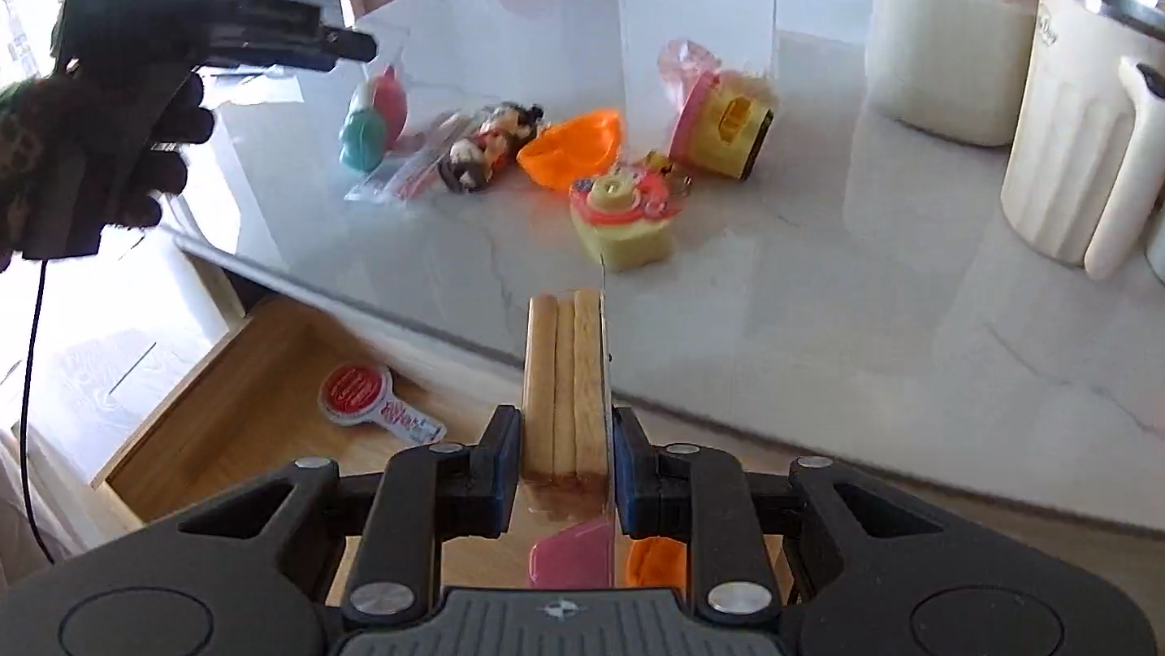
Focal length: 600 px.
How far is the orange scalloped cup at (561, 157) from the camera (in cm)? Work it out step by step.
Actual size ≈ 6.4 cm
Opposite edges: (528, 175), (621, 126)
Apparent size = √((621 - 528)² + (175 - 126)²) = 105 px
Distance = focal length × actual size / apparent size = 600 × 6.4 / 105 = 36.6 cm
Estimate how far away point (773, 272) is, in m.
0.29
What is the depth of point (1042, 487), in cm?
18.0
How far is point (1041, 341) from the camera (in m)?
0.23
